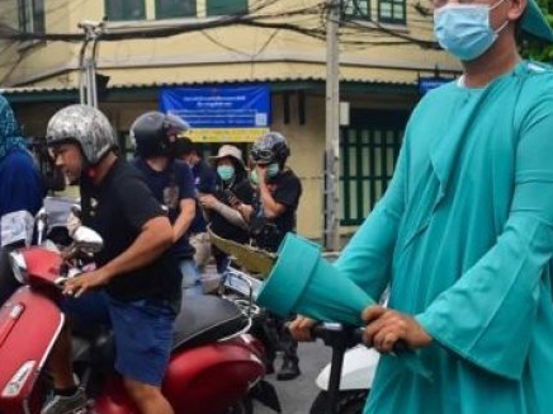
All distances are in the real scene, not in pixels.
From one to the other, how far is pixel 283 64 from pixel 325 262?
1956 cm

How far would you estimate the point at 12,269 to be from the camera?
15.9ft

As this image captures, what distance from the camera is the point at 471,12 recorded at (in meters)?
2.30

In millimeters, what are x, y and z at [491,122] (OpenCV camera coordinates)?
(463, -182, 2229)

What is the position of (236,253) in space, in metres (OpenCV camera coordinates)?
(-0.09, 0.11, 2.50)

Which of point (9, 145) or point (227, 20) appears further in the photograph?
point (227, 20)

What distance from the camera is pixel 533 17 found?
7.97 feet

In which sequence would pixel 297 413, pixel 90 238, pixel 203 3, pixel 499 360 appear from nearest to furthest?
pixel 499 360, pixel 90 238, pixel 297 413, pixel 203 3

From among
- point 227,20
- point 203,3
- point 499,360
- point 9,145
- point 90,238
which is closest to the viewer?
point 499,360

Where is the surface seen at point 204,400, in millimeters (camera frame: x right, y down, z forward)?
(-329, 892, 4846)

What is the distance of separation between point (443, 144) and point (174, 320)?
266cm

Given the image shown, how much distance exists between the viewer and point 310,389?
7.14 meters

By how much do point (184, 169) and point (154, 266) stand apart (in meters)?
2.50

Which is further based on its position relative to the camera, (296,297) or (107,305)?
(107,305)

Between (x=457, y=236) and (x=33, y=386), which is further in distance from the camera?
(x=33, y=386)

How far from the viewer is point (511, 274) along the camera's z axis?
2.03m

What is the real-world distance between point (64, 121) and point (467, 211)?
2.60 m

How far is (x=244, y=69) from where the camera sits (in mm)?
21663

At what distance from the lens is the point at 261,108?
825 inches

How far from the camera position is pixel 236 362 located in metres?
4.94

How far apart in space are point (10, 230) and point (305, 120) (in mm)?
16881

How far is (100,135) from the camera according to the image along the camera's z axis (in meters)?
4.47

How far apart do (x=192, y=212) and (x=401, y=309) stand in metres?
4.41
